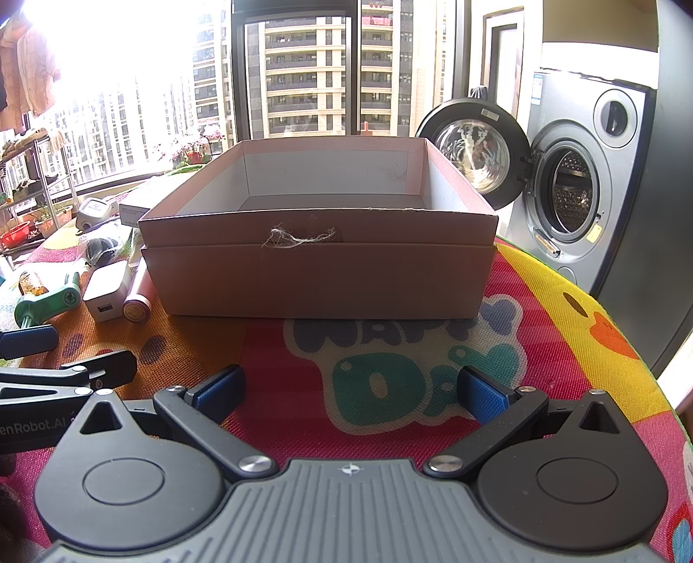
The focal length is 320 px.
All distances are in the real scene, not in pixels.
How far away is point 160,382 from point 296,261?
10.2 centimetres

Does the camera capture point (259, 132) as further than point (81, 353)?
Yes

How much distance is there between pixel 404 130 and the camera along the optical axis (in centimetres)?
190.4

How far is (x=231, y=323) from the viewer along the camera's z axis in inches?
7.48

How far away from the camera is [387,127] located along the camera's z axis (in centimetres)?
187.9

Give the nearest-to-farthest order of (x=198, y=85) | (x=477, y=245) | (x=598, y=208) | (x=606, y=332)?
(x=477, y=245), (x=606, y=332), (x=598, y=208), (x=198, y=85)

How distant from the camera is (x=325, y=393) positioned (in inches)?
6.00

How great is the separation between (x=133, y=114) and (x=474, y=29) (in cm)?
229.6

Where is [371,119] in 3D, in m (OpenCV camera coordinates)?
(0.134, -1.090, 1.827)

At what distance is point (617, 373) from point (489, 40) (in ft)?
6.201

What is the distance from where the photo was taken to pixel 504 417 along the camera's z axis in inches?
2.84

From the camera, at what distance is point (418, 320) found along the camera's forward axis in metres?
0.192

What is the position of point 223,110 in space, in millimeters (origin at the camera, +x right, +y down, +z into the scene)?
(-789, -1135, 1678)

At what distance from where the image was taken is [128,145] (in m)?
1.745

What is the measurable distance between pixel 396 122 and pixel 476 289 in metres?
2.027

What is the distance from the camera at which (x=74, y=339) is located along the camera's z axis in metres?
0.170

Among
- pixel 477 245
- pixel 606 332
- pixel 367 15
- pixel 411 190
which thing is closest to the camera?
pixel 477 245

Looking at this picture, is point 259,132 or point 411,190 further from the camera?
point 259,132

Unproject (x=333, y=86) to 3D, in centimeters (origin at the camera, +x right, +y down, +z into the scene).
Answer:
(-9.9, -124.7, 167.1)

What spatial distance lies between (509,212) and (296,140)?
4.418 feet

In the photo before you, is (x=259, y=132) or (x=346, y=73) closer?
(x=346, y=73)

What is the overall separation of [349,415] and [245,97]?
80.44 inches

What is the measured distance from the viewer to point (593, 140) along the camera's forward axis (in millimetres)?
712
